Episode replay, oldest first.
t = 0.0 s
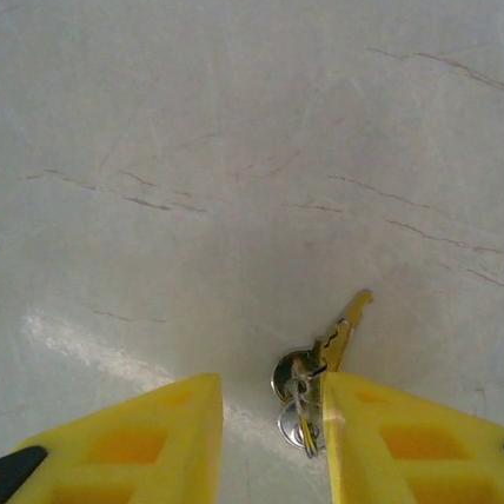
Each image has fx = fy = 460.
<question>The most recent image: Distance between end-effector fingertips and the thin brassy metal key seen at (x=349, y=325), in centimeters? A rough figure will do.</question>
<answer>2 centimetres</answer>
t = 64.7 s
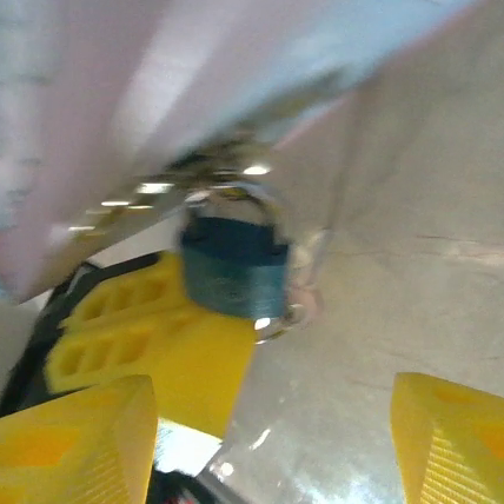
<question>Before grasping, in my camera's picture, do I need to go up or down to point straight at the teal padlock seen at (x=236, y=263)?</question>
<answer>up</answer>
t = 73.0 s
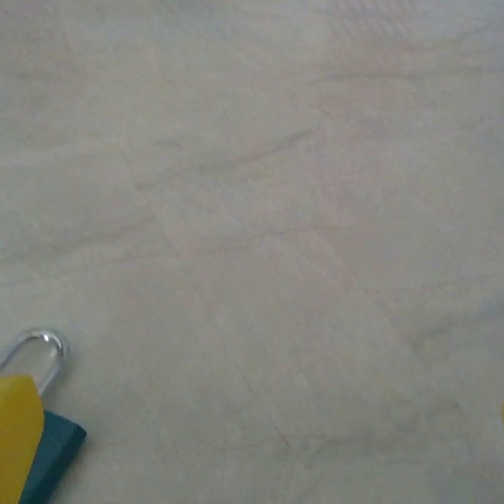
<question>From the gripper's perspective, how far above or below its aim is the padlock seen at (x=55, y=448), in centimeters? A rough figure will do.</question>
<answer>down: 4 centimetres</answer>
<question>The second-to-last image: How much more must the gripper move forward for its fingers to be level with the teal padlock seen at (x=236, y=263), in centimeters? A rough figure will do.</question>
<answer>1 centimetre</answer>
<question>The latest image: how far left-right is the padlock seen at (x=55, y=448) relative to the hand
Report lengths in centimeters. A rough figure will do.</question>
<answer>left: 6 centimetres</answer>
